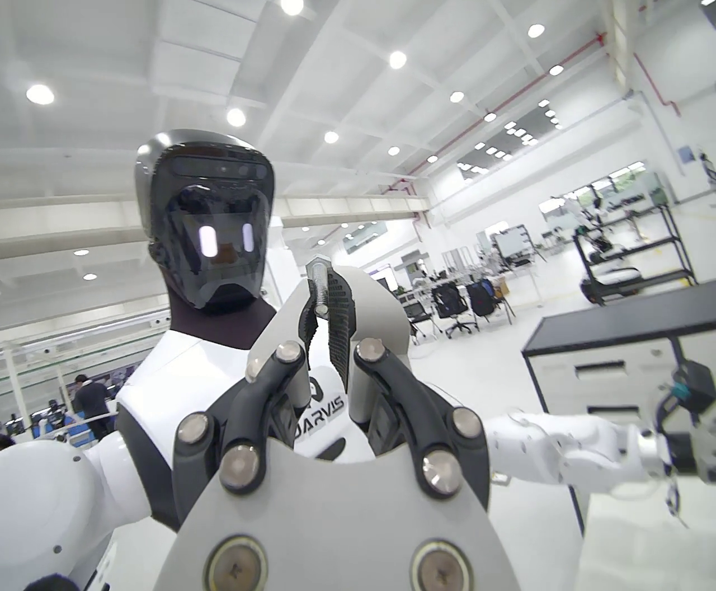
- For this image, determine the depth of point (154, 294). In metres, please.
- 5.82m
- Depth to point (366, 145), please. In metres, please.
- 5.54m
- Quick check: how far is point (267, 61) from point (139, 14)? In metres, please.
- 1.42m
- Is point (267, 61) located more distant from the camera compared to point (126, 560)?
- yep
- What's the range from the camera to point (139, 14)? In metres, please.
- 2.46m
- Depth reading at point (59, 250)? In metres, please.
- 3.79m
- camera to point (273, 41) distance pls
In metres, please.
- 3.17m
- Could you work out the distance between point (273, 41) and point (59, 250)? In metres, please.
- 4.18m
